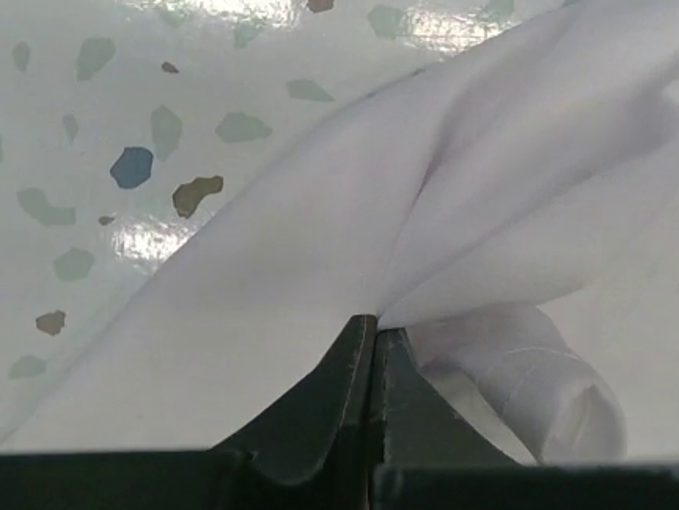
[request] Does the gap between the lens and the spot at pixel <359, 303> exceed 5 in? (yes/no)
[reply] Yes.
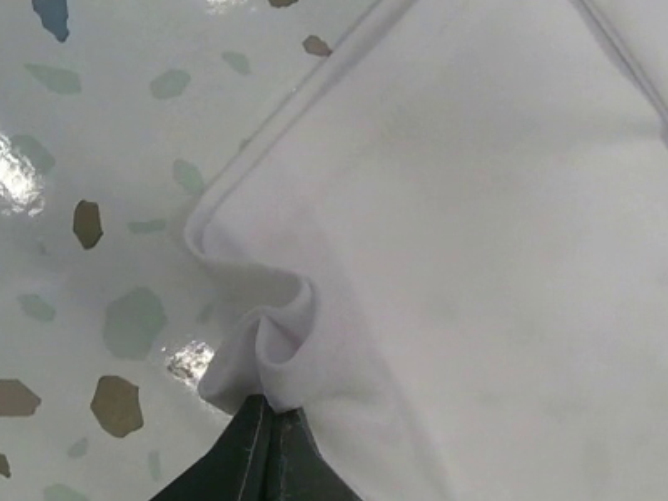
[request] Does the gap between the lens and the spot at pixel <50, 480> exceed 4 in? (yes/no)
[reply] Yes.
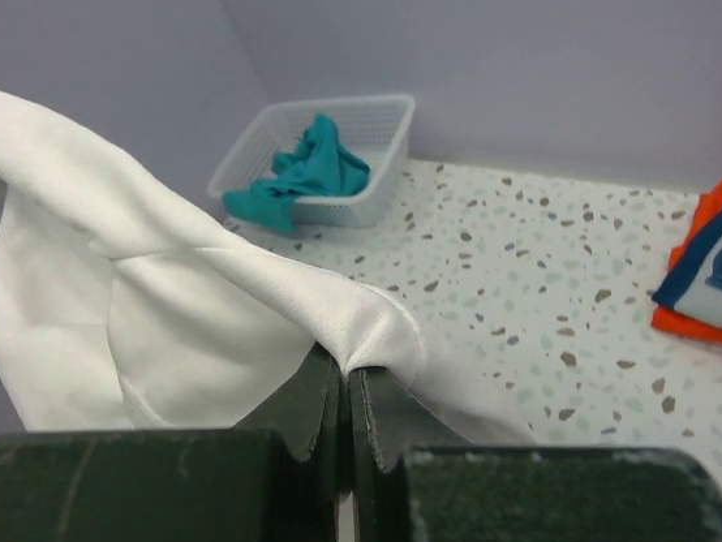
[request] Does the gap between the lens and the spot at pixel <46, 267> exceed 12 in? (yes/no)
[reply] No.
